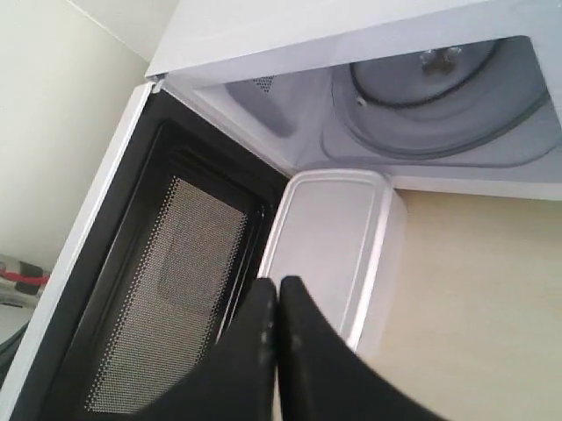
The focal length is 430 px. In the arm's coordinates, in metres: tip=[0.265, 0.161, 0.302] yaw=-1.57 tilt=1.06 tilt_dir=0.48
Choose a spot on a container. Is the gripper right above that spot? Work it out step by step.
Container: pixel (329, 246)
Spot straight below the gripper: (530, 400)
Error right in the image: about -0.137 m
Error up in the image: about 0.144 m
Image right, in the arm's axes = (cos(yaw), sin(yaw)) = (cos(-1.57), sin(-1.57)) = (0.001, -1.000)
Image up, in the arm's axes = (-sin(yaw), cos(yaw)) = (1.000, 0.001)
Move = error right * image right + error up * image up = -0.137 * (0.001, -1.000) + 0.144 * (1.000, 0.001) = (0.144, 0.137) m
New position = tip + move = (0.265, 0.161) + (0.144, 0.137) = (0.409, 0.298) m
Length of the move = sqrt(0.144^2 + 0.137^2) = 0.199 m
Lined up (within 0.02 m)? 0.199 >= 0.02, so no
